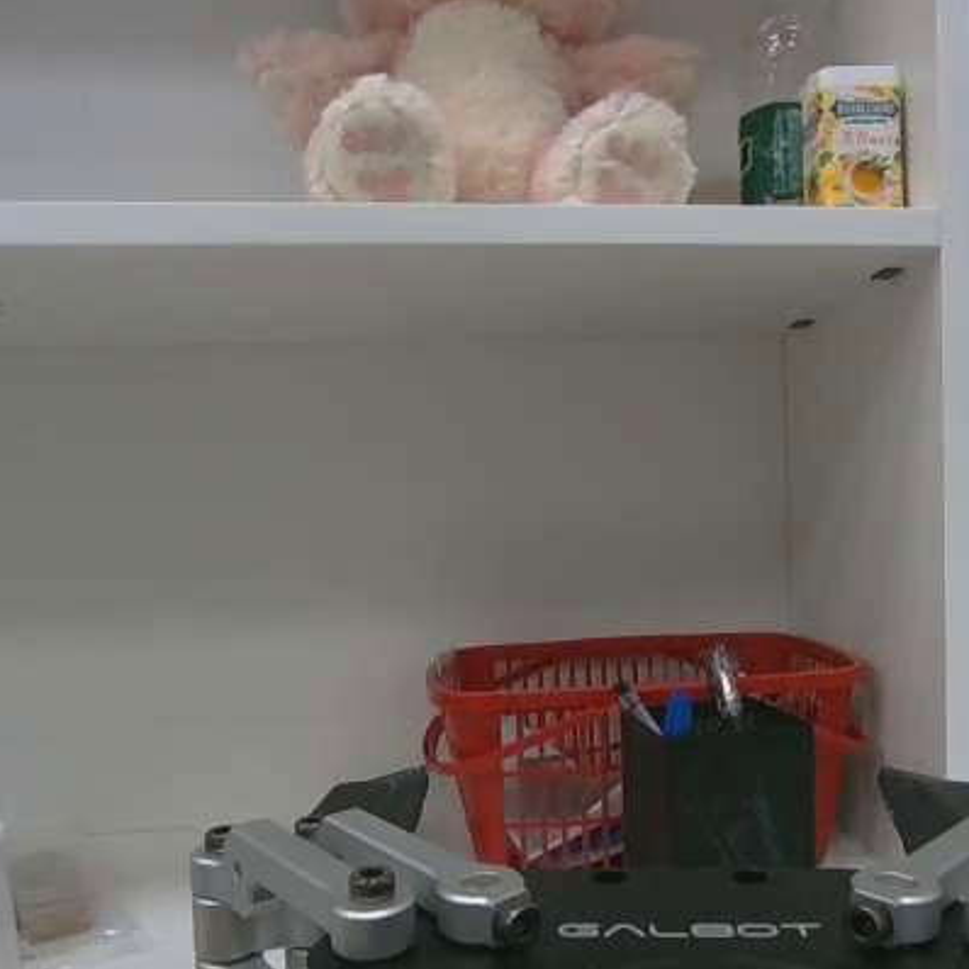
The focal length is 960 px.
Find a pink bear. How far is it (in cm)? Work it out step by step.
Location: (478, 86)
Edge pixels: (261, 90), (695, 90)
Size in pixels = 695 − 261 = 434 px
Real size ≈ 24.1 cm
Depth = focal length × real size ÷ size in pixels = 960 × 24.1 ÷ 434 = 53.3 cm
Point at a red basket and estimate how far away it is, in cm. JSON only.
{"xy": [527, 724], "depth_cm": 50.3}
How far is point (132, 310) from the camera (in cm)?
52.3
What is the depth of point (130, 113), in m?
0.616
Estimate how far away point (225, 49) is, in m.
0.621
